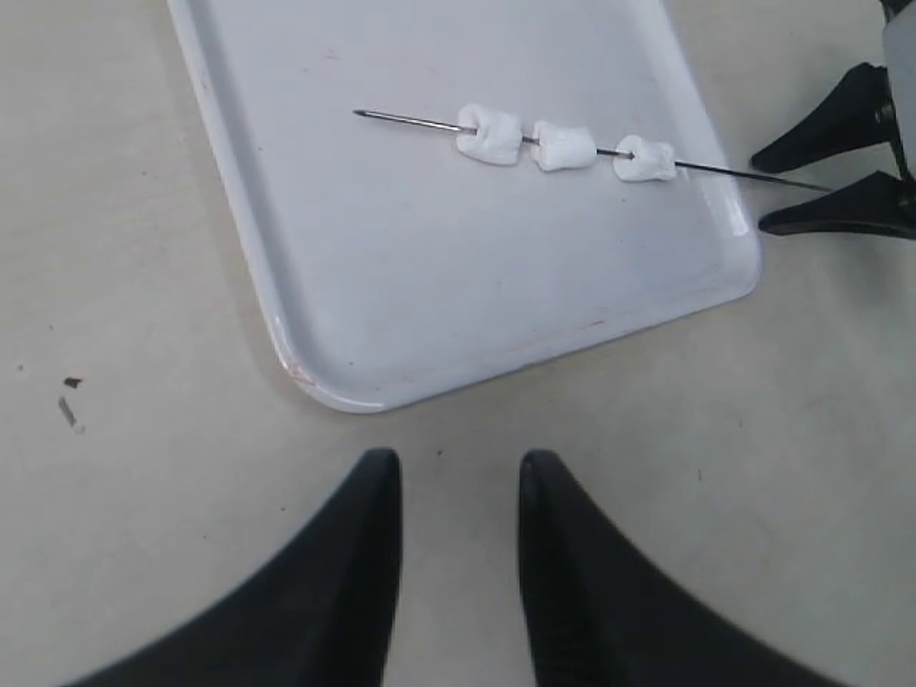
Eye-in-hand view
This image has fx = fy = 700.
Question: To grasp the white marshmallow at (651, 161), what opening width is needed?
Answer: 21 mm

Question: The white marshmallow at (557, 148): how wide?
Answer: 18 mm

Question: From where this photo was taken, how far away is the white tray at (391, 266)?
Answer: 262 mm

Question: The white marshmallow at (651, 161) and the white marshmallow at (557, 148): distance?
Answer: 58 mm

